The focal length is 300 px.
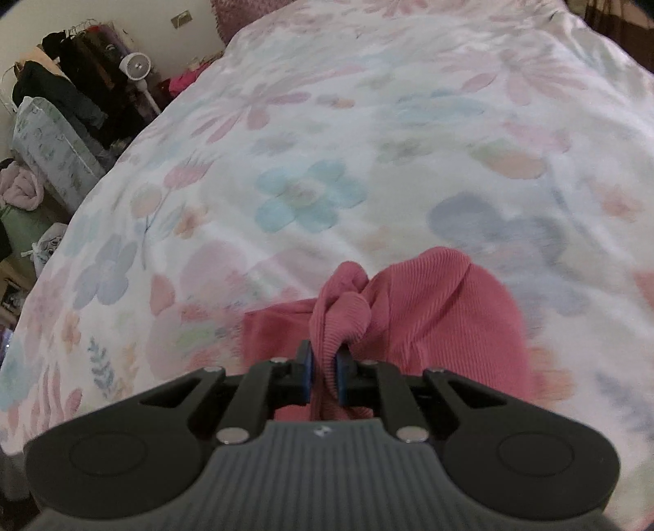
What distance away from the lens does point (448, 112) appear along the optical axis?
413mm

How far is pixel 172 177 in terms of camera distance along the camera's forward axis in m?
0.553

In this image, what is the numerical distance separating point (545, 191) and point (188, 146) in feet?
2.289

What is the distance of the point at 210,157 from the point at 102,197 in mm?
396

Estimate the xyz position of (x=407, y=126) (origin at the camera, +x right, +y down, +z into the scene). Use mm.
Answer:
(129, -228, 420)

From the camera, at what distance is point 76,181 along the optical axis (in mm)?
1334

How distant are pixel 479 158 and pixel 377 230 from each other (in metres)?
0.172

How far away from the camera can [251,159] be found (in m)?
0.492

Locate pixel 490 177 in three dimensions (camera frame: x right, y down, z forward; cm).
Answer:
(20.0, -11.7, 31.6)

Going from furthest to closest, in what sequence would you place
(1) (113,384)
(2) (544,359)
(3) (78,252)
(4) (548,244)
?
(3) (78,252)
(1) (113,384)
(4) (548,244)
(2) (544,359)

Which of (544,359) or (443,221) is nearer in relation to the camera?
(544,359)

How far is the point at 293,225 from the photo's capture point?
375mm

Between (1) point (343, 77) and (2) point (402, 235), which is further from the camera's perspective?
(1) point (343, 77)

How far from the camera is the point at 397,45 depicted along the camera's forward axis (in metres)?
0.662

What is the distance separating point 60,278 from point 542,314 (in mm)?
862

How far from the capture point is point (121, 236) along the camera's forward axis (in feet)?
1.637

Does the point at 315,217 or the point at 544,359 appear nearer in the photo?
the point at 544,359

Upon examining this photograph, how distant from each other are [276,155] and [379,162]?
0.180 m

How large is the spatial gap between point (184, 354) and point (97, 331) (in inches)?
8.16

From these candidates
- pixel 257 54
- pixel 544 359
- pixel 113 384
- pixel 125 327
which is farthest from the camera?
pixel 257 54

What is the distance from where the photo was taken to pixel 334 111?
510mm

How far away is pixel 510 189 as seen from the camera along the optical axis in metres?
0.298

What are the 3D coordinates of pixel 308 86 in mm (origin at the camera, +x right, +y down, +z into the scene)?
(-33, -430, 607)
